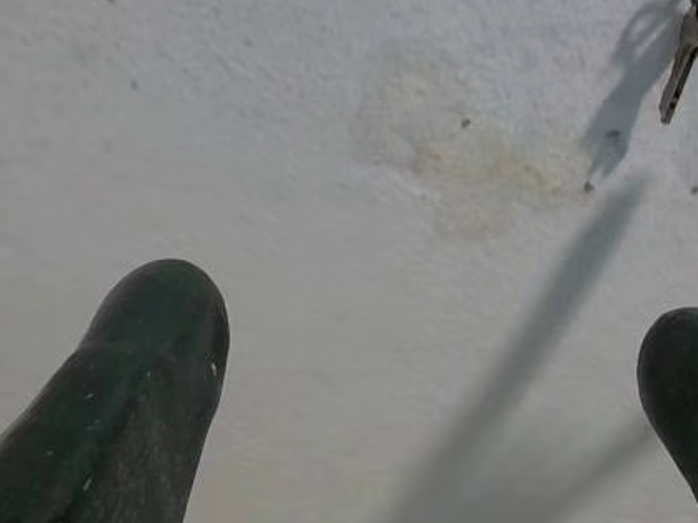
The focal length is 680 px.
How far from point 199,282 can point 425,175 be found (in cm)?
21.5

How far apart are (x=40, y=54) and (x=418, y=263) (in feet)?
0.590

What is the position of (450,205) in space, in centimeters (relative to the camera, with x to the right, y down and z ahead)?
(4.6, -2.5, 30.8)

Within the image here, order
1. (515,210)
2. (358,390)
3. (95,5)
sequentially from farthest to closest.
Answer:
1. (358,390)
2. (515,210)
3. (95,5)

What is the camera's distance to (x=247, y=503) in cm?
39.4

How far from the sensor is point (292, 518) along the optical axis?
1.314ft

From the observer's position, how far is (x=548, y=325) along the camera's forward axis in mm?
339

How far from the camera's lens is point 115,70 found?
27.9cm

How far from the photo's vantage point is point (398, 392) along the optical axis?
35.8 centimetres

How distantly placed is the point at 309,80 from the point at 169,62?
55 millimetres

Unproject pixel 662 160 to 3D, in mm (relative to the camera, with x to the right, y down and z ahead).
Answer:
(141, -46, 298)

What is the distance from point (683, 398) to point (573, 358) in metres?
0.273

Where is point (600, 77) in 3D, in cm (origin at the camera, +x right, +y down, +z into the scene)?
(10.6, -7.7, 28.1)

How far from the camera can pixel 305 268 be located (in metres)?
0.322

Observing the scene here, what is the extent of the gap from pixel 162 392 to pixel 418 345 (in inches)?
10.80

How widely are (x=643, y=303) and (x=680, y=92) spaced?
108mm

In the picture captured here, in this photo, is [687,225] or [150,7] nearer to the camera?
[150,7]

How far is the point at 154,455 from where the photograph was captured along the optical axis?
7.4 cm

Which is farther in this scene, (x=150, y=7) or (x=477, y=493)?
(x=477, y=493)

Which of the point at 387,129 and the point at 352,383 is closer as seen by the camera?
the point at 387,129

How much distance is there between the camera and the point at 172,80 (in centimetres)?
28.0

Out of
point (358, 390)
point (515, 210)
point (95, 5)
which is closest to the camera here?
point (95, 5)

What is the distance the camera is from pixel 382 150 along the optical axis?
0.295 meters
